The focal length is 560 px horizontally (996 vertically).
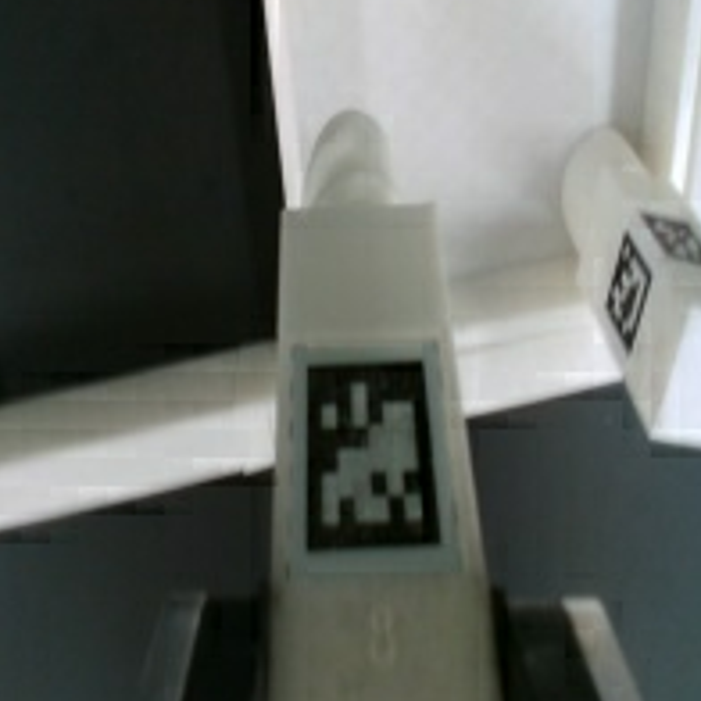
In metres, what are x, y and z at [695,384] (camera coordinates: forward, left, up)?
(0.188, -0.114, -0.006)

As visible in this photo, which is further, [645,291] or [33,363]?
[33,363]

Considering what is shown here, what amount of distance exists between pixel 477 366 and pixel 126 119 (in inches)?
6.50

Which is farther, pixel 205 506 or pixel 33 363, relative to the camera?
pixel 205 506

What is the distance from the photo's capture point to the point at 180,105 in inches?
9.45

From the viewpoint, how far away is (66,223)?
0.829ft

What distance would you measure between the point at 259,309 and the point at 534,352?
0.129 meters

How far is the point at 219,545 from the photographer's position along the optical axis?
321mm

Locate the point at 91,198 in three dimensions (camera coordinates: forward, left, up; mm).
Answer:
(250, 115, 38)

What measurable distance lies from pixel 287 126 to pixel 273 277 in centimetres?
5.5

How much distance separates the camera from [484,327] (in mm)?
251

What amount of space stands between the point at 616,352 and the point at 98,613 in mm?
287

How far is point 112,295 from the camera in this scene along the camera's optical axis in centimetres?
26.6

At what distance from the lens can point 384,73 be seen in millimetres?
239

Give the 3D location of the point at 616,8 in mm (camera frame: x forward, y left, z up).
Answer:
(240, -112, 81)

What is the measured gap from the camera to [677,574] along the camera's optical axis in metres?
0.356

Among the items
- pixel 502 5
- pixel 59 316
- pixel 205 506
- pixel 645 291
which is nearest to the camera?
pixel 645 291

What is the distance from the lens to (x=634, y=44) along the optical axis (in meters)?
0.245

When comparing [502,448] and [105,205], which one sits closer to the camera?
[105,205]

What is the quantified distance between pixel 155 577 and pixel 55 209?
0.134 meters

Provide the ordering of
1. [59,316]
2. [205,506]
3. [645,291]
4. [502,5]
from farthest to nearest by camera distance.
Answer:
[205,506], [59,316], [502,5], [645,291]

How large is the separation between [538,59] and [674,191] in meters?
0.062

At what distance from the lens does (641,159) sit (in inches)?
10.19
